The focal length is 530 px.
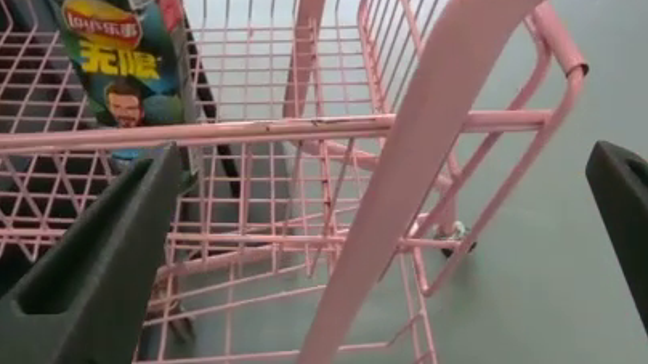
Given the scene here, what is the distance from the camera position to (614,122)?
127.9 centimetres

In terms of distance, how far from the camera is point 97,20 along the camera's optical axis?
0.961 ft

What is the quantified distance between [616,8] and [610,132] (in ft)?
1.782

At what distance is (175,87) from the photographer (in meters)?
0.338

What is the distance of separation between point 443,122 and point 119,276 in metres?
0.160

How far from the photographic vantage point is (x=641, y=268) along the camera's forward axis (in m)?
0.094

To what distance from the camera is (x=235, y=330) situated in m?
0.858

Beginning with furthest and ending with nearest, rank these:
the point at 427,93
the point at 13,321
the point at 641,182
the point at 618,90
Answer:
1. the point at 618,90
2. the point at 427,93
3. the point at 641,182
4. the point at 13,321

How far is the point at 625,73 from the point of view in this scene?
1.386 metres

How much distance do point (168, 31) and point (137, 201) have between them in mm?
240

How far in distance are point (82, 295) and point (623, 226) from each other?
9.6 centimetres

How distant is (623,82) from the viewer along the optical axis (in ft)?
4.478

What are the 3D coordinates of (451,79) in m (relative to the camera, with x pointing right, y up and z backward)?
(0.050, 0.040, -0.203)

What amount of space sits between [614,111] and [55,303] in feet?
4.794

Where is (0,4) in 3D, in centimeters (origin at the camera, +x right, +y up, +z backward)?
(-32.2, 17.8, -53.1)

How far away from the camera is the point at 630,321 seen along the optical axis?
3.107ft

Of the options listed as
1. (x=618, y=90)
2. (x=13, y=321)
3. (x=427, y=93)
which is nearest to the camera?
(x=13, y=321)

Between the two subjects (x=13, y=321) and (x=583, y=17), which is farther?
(x=583, y=17)

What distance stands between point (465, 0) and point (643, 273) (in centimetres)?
12.1

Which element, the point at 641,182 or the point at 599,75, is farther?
the point at 599,75

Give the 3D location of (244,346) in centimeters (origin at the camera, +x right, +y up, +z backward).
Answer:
(-12.5, -26.4, -84.2)

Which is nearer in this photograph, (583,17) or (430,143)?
(430,143)

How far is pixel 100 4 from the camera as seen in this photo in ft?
0.927
